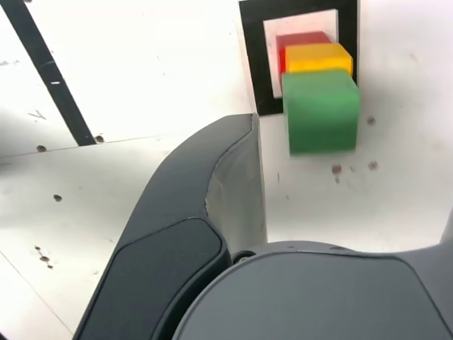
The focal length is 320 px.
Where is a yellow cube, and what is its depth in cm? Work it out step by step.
Pixel: (325, 56)
Opposite edges: (285, 56), (352, 59)
Apparent size = √((352 − 285)² + (59 − 56)²) = 67 px
Physical size ≈ 4.5 cm
Distance = focal length × physical size / apparent size = 320 × 4.5 / 67 = 21.5 cm
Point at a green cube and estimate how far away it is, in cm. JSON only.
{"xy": [321, 99], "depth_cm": 18.1}
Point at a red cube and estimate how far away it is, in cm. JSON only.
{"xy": [309, 37], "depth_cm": 25.9}
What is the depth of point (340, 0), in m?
0.256
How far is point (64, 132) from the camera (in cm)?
31.6
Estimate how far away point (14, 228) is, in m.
0.385
